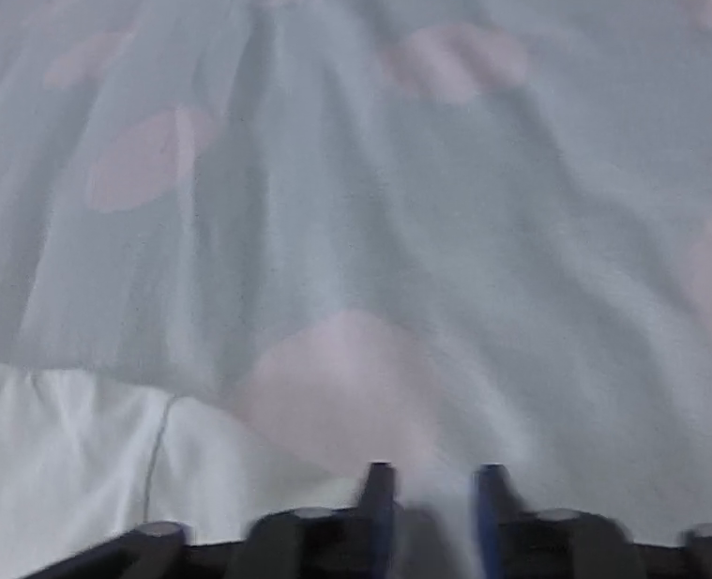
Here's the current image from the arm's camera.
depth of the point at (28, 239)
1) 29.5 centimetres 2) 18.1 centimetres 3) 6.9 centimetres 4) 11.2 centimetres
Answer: 1
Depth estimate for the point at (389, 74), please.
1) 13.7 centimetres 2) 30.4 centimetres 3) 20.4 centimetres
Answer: 2
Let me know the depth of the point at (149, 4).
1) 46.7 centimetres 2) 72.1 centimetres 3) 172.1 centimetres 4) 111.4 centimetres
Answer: 1
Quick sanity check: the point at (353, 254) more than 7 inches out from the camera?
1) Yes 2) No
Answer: 1
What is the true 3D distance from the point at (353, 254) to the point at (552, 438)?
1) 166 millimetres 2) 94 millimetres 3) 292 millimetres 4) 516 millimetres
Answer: 2
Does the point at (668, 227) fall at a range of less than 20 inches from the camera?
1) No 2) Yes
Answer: 2
